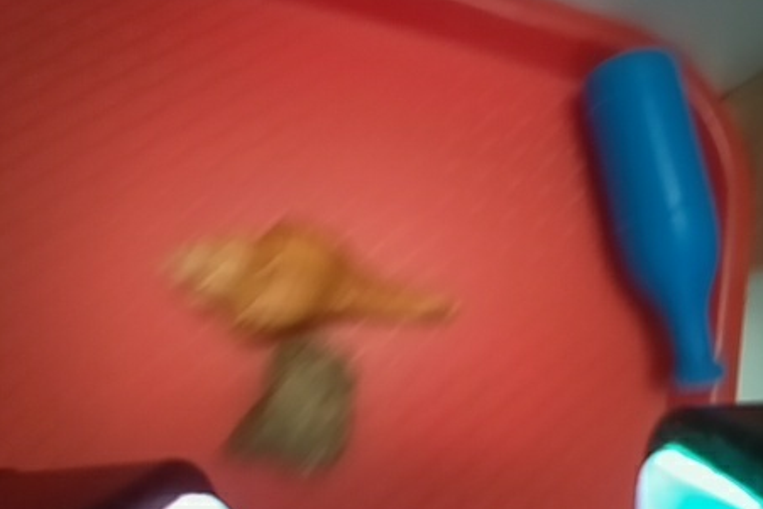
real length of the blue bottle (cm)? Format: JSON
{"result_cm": 11.3}
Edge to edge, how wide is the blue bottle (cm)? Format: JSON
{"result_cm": 3.3}
